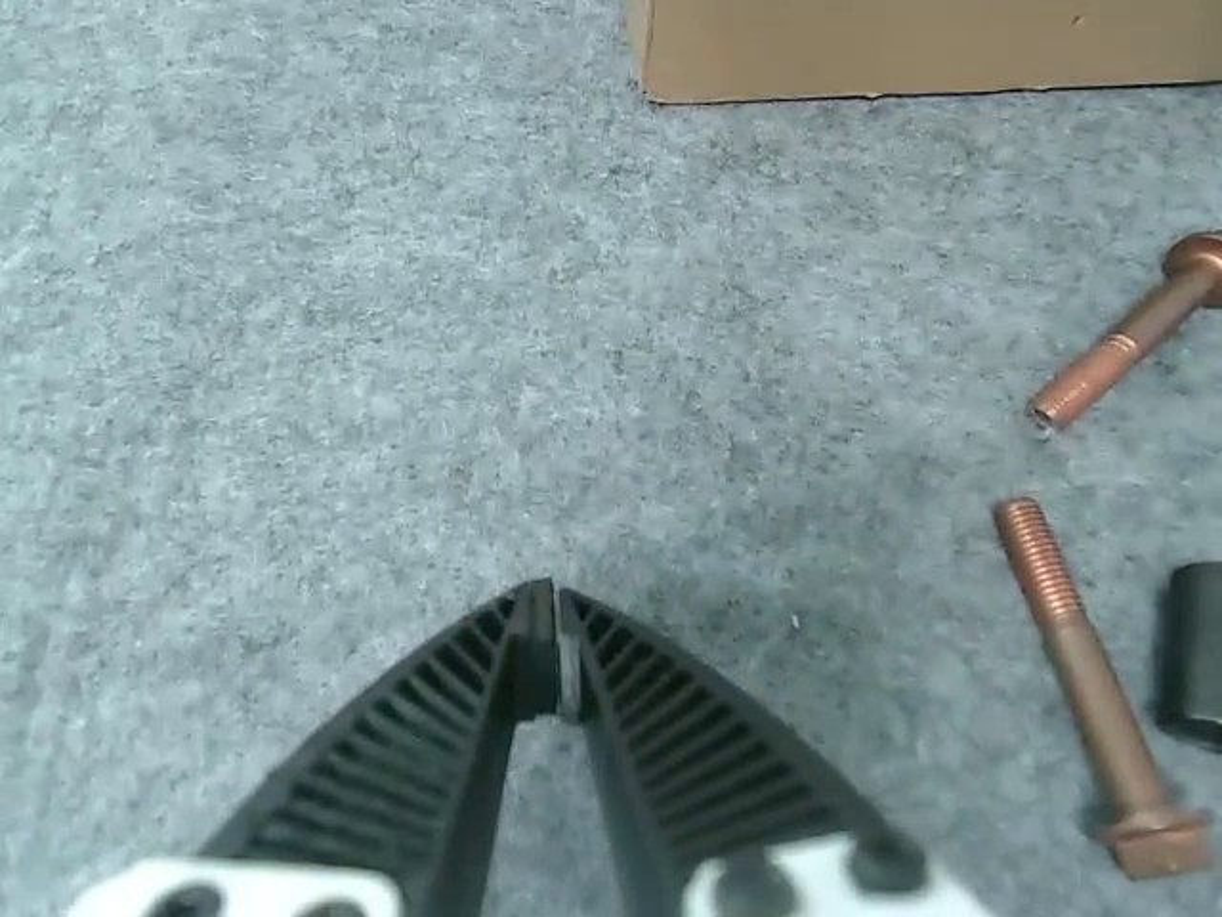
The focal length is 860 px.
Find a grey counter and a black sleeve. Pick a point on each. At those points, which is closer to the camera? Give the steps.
Grey counter: at (289, 285), depth ≈ 21.1 cm
Black sleeve: at (1196, 650), depth ≈ 16.8 cm
Compare the depths: 16.8 < 21.1
Closer: black sleeve
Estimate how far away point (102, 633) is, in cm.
17.1
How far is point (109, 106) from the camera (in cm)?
23.4
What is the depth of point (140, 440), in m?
0.190
